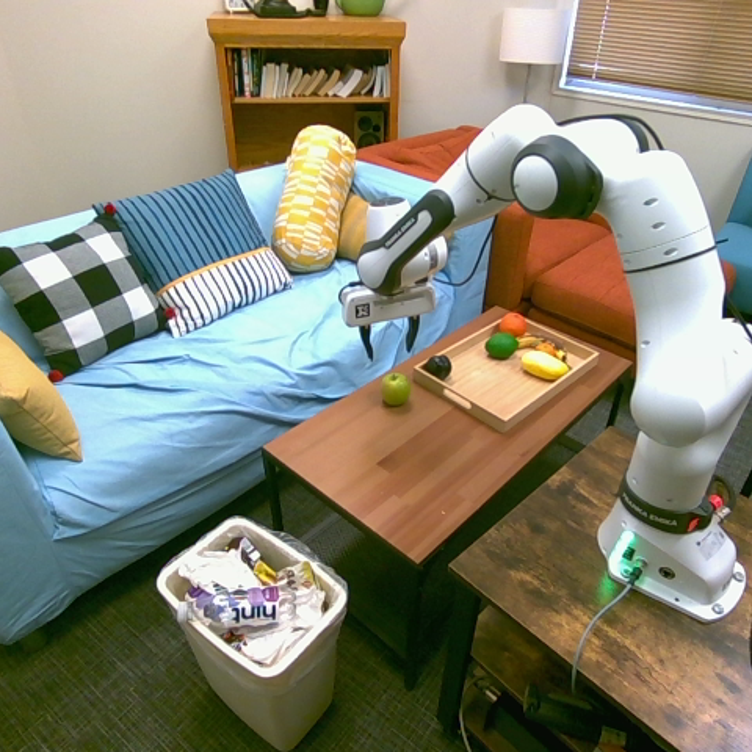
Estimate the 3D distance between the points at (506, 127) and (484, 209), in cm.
12.9
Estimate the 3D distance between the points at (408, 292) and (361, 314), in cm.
10.7
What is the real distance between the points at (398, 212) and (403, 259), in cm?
15.2
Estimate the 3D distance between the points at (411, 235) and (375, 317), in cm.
30.5
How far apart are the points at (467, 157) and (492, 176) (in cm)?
5.6
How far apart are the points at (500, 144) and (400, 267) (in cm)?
26.8
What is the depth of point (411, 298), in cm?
130.1
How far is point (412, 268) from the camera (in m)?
1.106
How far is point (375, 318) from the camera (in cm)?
129.5
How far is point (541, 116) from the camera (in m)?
0.856
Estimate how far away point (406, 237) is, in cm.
102.1
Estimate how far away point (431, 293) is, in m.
1.302
